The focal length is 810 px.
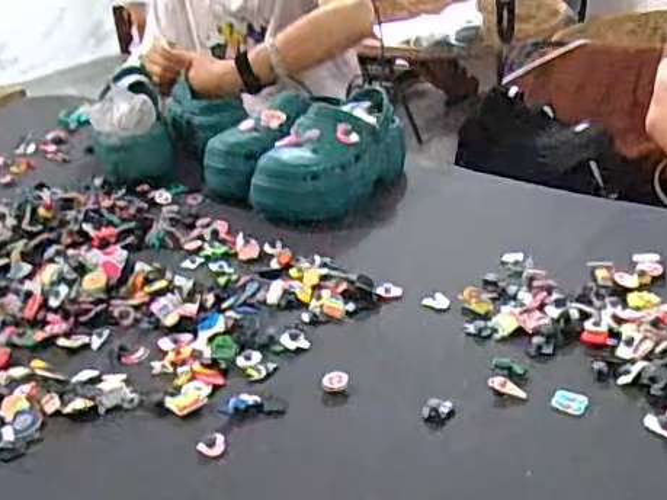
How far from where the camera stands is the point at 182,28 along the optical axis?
1.54 m

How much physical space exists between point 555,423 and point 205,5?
3.739 ft

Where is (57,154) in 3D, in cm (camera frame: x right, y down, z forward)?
(-43.8, -15.1, 131.1)

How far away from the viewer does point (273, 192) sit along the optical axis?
1.00m

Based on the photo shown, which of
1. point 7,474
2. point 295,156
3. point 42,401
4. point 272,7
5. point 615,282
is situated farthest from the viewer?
point 272,7

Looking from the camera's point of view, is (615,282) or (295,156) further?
(295,156)

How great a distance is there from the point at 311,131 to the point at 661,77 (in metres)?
0.42

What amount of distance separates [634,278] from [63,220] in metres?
0.67

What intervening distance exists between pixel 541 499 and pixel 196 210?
632 mm

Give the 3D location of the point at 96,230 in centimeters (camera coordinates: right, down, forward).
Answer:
(-28.4, -2.4, 98.9)

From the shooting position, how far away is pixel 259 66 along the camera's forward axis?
126.3cm

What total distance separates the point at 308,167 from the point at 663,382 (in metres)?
0.49

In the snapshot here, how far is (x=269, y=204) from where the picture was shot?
1.00m

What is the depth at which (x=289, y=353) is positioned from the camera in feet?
2.43

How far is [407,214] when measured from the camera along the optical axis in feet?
3.29

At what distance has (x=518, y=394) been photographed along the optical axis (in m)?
0.66

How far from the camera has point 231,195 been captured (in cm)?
107.2

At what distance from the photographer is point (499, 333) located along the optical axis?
2.430 ft

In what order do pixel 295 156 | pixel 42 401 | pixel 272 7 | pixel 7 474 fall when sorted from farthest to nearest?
pixel 272 7 → pixel 295 156 → pixel 42 401 → pixel 7 474

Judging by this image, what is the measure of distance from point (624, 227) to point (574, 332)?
9.44 inches

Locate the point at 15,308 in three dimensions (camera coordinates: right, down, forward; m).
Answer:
(-0.324, 0.060, 0.844)

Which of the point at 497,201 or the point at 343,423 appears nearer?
the point at 343,423
